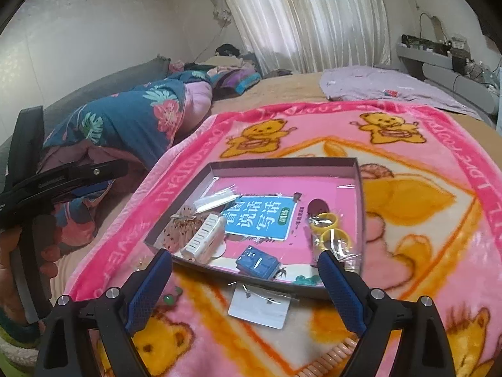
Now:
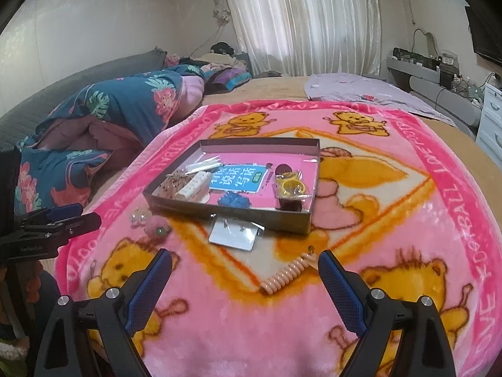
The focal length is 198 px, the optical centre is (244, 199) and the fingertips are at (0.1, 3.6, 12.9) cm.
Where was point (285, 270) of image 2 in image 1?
[324, 360]
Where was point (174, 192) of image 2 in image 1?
[181, 243]
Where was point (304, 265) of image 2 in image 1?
[347, 353]
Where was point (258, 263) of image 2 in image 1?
[290, 346]
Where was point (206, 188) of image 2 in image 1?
[220, 235]
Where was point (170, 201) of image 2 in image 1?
[177, 258]
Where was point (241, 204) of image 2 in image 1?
[267, 268]
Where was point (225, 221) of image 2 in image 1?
[248, 289]
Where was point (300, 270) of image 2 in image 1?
[341, 359]
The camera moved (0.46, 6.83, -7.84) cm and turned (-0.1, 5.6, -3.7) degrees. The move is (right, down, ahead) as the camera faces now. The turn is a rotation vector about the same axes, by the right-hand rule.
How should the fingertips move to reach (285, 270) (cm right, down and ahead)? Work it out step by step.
In image 1: (324, 360)
Lens distortion: too large to triangulate
Depth ≈ 20.5 cm
Right of the camera ≈ 4.5 cm
Down from the camera ≈ 7.8 cm
Offset = (right, down, depth) − fingertips = (4.5, 7.8, 20.5) − (0.1, 3.6, 12.9) = (4.4, 4.2, 7.6) cm
If I closed now, would that point be between the fingertips? no
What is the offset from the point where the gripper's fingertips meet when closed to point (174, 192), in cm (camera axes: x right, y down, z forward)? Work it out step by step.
In image 1: (181, 243)
Lens distortion: small
With the camera's turn undone = (181, 243) rotated by (0.1, -5.6, 3.7) degrees = (156, 239)
Shift in y = 239 − 192 = 47 px
Pixels from centre = 239 − 199 = 40 px
Depth = (focal length × move down − pixels from centre × move ahead) / shift = (198 × 6.83 − 40 × (-7.84)) / 47 = (1352.34 − (-313.6)) / 47 = 1665.94 / 47 = 35.4 cm
Right of the camera ≈ -13.0 cm
Down from the camera ≈ -1.2 cm
Offset = (right, down, depth) − fingertips = (-13.0, -1.2, 35.4) − (0.1, 3.6, 12.9) = (-13.1, -4.8, 22.5) cm
If I closed now, would that point be between the fingertips? no
